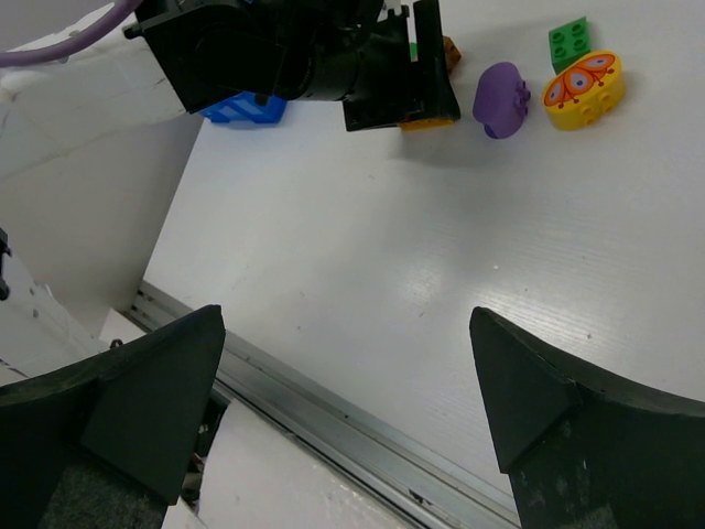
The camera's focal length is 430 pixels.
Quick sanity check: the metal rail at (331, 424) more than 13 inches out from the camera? yes
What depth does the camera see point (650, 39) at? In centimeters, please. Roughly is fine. 36 centimeters
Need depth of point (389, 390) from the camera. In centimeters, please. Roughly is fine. 42 centimeters
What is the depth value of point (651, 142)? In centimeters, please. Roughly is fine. 34 centimeters
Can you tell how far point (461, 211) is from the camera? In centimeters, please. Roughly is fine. 42 centimeters
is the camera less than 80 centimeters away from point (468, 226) yes
